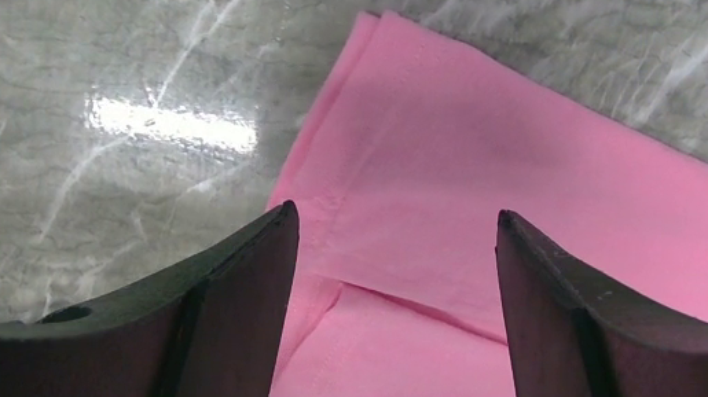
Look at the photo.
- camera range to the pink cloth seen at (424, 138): 20.1 centimeters
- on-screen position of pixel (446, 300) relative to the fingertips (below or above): Below
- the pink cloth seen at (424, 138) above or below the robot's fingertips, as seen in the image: Above
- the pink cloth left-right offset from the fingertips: Right: 0.8 centimeters
